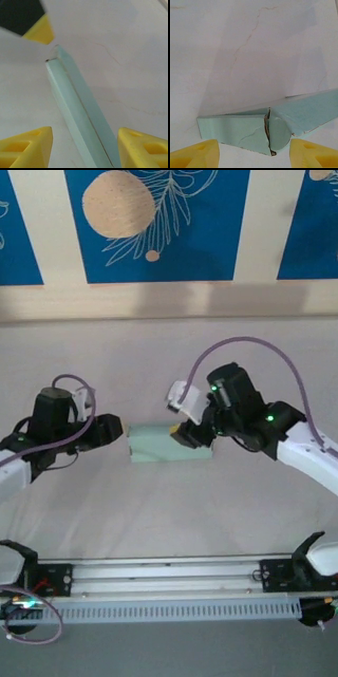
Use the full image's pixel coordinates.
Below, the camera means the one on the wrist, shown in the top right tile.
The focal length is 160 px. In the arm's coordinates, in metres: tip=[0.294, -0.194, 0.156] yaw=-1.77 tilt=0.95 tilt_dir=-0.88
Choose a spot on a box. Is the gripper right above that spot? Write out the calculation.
Box: pixel (239, 128)
Going straight down, the gripper lands at: (181, 136)
Error right in the picture ≈ 0.019 m
Error up in the picture ≈ 0.010 m
Picture right, in the arm's axes = (cos(yaw), sin(yaw)) = (cos(-1.77), sin(-1.77)) = (-0.198, -0.980)
Picture up, in the arm's axes = (-sin(yaw), cos(yaw)) = (0.980, -0.198)
Move = error right × picture right + error up × picture up = 0.019 × (-0.198, -0.980) + 0.010 × (0.980, -0.198) = (0.006, -0.021) m
Goal = tip + move = (0.294, -0.194) + (0.006, -0.021) = (0.300, -0.215) m
Distance to move = √(0.006² + (-0.021)²) = 0.022 m
Lined up (within 0.02 m)? 0.022 ≥ 0.02, so no
